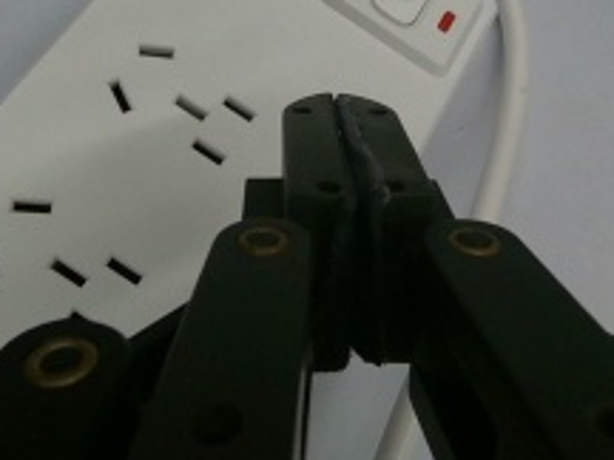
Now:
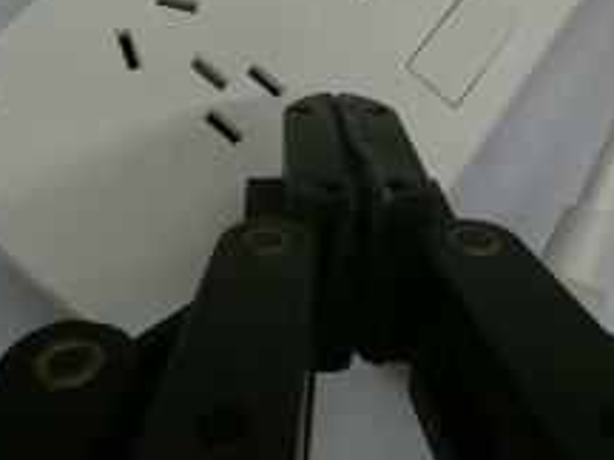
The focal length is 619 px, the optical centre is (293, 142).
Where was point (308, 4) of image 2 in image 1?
hidden
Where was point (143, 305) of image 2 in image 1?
out of view
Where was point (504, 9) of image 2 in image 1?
hidden
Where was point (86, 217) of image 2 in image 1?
out of view
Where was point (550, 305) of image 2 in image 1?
on the gripper
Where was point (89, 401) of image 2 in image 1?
on the gripper
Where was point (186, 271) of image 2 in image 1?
out of view
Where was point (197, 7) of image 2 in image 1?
out of view
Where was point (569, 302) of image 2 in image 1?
on the gripper
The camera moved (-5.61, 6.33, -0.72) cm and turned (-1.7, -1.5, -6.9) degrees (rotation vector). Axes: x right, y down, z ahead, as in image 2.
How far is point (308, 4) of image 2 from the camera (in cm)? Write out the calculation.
In image 1: hidden, so can't triangulate
Depth by eye ≈ 13.0 cm
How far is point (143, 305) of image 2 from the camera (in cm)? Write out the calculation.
In image 1: out of view, so can't triangulate
Depth by eye ≈ 10.8 cm
